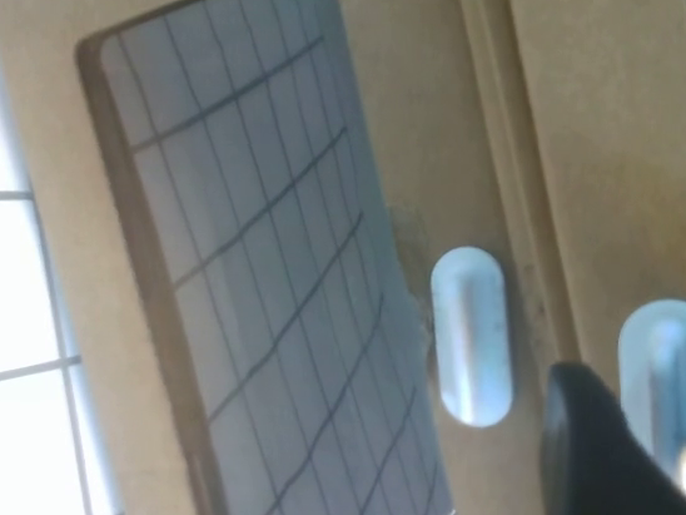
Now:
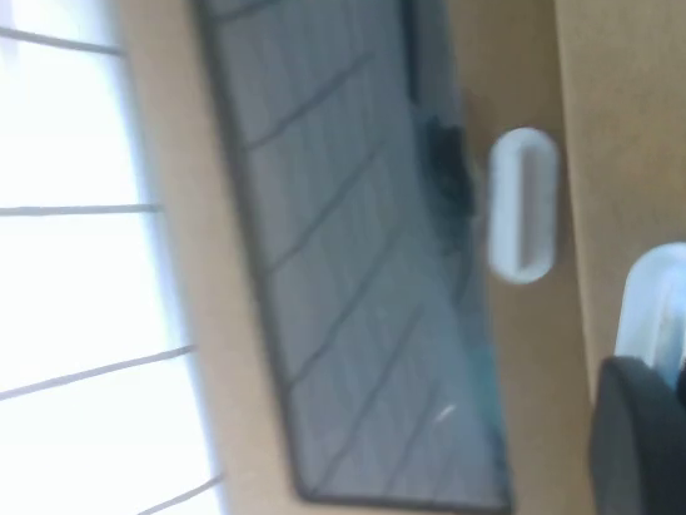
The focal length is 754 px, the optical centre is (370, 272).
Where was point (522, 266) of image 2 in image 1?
[477, 407]
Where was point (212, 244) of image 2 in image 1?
[133, 400]
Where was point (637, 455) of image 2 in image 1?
on the gripper
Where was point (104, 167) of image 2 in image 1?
[1, 329]
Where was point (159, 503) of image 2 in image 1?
out of view
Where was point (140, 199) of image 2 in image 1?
[50, 357]
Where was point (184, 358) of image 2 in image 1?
out of view
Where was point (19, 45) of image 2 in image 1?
out of view
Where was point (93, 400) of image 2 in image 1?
out of view
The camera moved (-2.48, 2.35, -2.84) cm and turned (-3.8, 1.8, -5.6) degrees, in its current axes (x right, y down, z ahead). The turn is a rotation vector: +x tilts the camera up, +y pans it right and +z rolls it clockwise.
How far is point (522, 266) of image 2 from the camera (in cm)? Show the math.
In image 1: (477, 407)
Lens distortion: small
Corrected for the turn = (477, 407) rotated by (3.8, -1.8, 5.6) degrees = (441, 364)
Shift in y = 364 - 266 = 98 px
Pixels from centre = 364 - 272 = 92 px
Depth = (focal length * move down - pixels from centre * move ahead) / shift = (754 * 2.35 - 92 * (-2.84)) / 98 = (1771.9 - (-261.28)) / 98 = 2033.18 / 98 = 20.7 cm
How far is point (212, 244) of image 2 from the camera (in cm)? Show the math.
In image 1: (133, 400)
Lens distortion: small
Corrected for the turn = (133, 400) rotated by (3.8, -1.8, 5.6) degrees = (100, 325)
Shift in x = 100 - 212 = -112 px
Pixels from centre = 100 - 370 = -270 px
Depth = (focal length * move right - pixels from centre * move ahead) / shift = (754 * (-2.48) - (-270) * (-2.84)) / (-112) = (-1869.92 - 766.8) / (-112) = -2636.72 / (-112) = 23.5 cm
